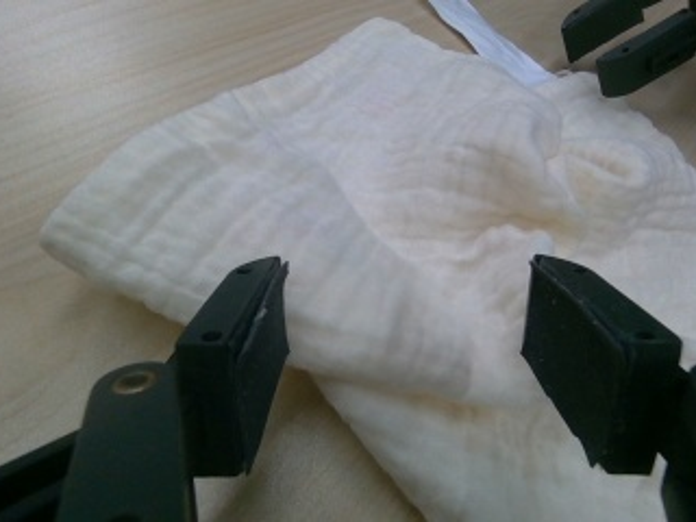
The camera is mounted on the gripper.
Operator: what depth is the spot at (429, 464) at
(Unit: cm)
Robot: 9.7 cm
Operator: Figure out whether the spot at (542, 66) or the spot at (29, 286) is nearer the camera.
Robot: the spot at (29, 286)
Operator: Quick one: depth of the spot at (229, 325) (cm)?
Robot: 7.3 cm
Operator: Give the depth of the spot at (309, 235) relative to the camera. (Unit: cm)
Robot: 11.4 cm
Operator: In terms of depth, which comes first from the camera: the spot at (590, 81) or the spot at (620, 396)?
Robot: the spot at (620, 396)
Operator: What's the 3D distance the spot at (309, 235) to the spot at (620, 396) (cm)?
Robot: 7.2 cm
